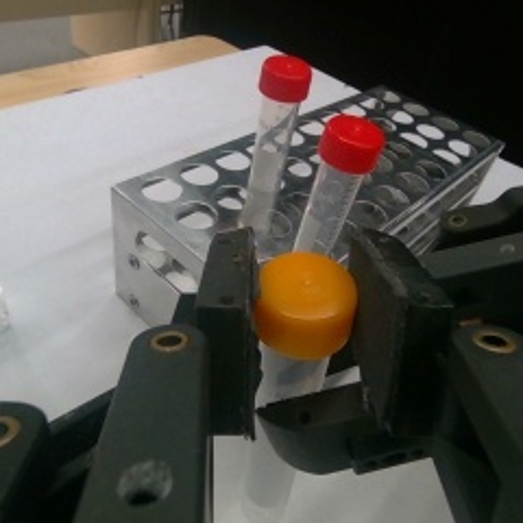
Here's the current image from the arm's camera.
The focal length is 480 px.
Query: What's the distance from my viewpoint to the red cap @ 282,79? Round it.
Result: About 19 cm from the camera.
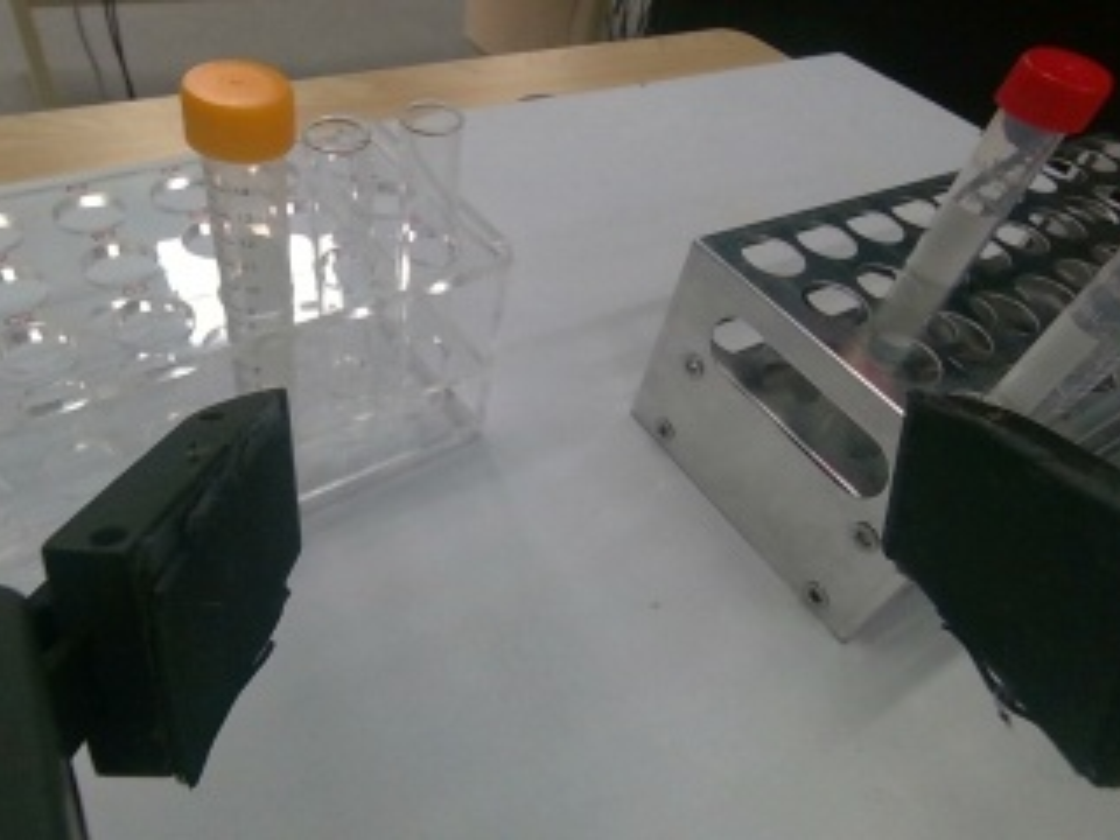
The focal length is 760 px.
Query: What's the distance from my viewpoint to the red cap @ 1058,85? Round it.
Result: About 17 cm from the camera.
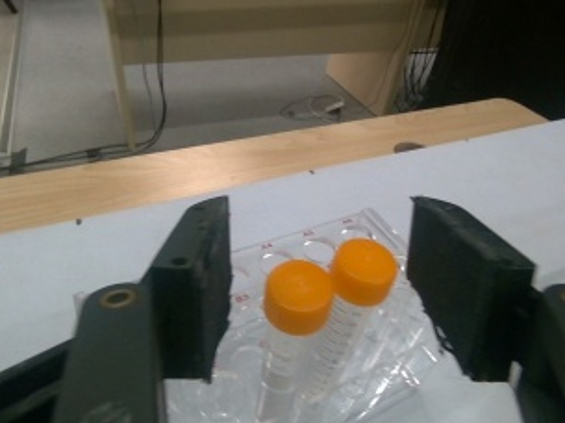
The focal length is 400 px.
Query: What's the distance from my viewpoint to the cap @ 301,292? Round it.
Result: About 12 cm from the camera.
